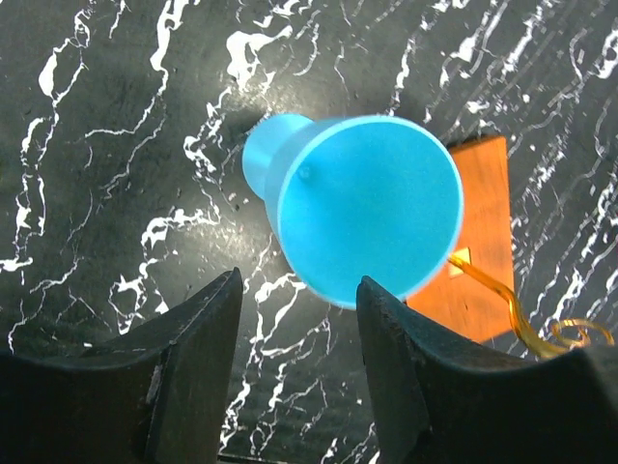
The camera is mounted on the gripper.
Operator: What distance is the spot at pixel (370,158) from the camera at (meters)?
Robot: 0.195 m.
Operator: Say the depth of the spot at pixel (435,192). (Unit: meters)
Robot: 0.170 m.
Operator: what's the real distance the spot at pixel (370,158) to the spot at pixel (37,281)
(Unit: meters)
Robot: 0.266 m.
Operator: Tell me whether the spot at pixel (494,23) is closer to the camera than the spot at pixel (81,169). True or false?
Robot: False.
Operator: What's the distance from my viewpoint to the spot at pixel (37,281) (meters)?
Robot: 0.286 m.
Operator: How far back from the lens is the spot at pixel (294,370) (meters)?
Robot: 0.374 m.
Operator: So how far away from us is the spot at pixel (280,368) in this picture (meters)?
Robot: 0.369 m.
